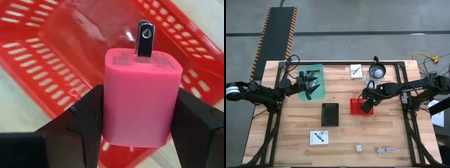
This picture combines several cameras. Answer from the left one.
In camera coordinates, the pink plastic plug block at column 139, row 98 has a depth of 0.086 metres.
The width across the pink plastic plug block at column 139, row 98 works out to 0.034 metres.
In real life, the pink plastic plug block at column 139, row 98 is about 0.063 metres long.
